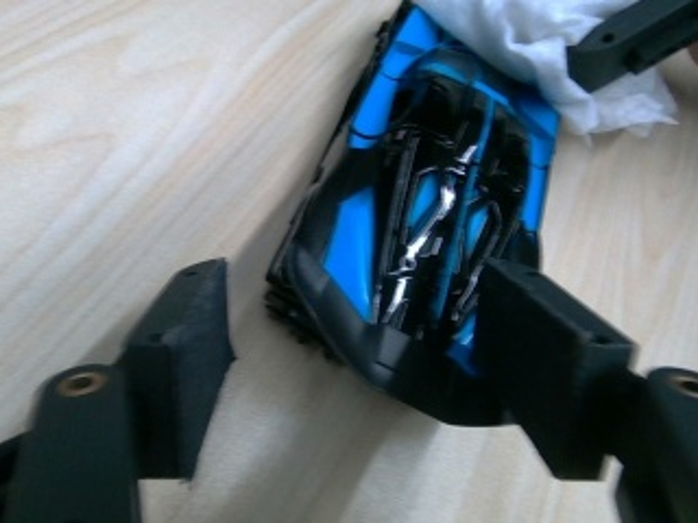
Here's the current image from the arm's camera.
1. Farther one, pixel (145, 155) or the car located at (428, 238)? Answer in JSON.
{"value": "pixel (145, 155)"}
2. Need to know if pixel (408, 105) is further from the camera than pixel (269, 103). Answer in JSON.
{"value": false}
3. How far is pixel (158, 64) from where the picture was taken in meters? A rough figure will do. Answer in JSON.
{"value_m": 0.14}
